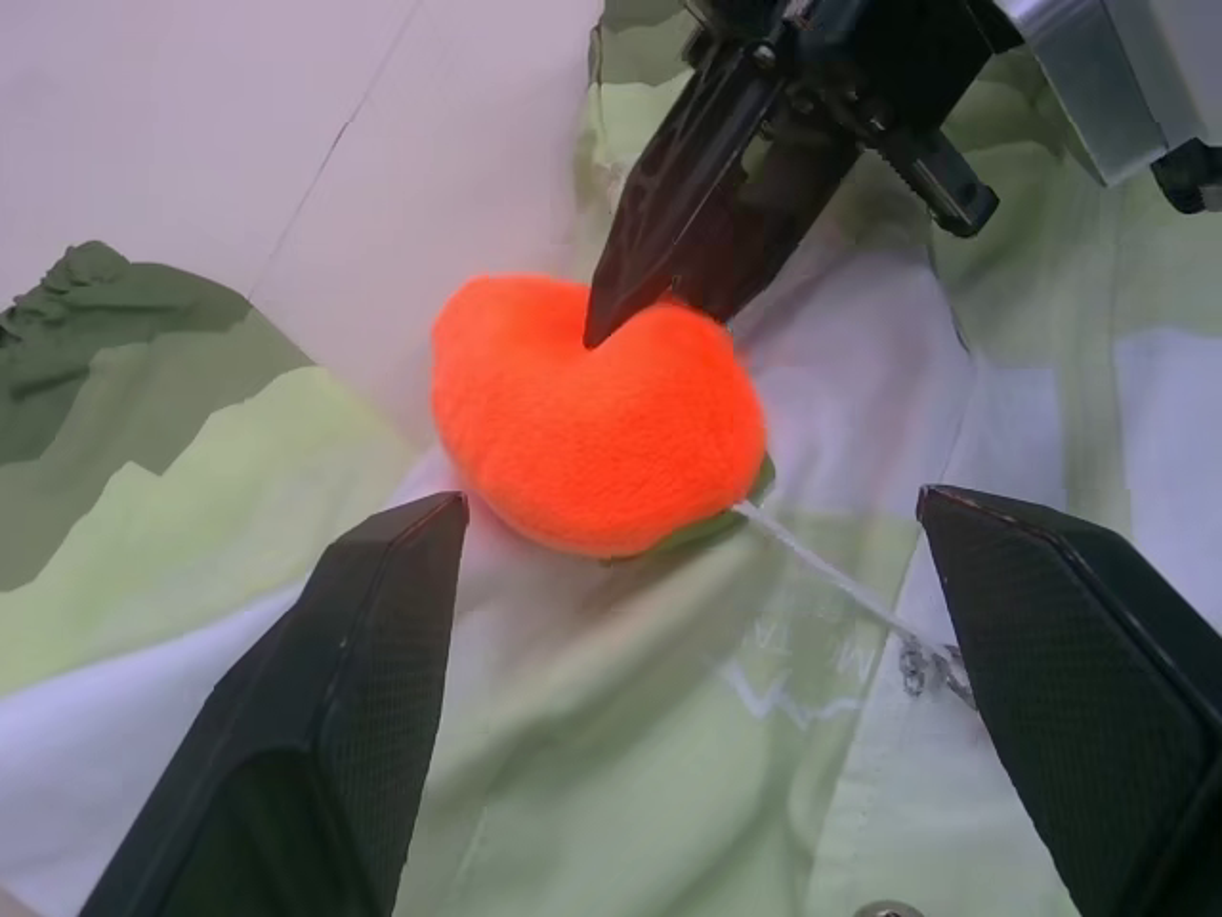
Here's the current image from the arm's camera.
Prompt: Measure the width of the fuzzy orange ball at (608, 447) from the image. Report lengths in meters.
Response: 0.048 m

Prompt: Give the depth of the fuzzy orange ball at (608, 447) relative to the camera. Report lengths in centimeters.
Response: 15.6 cm

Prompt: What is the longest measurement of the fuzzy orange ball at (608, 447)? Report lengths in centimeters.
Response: 7.5 cm

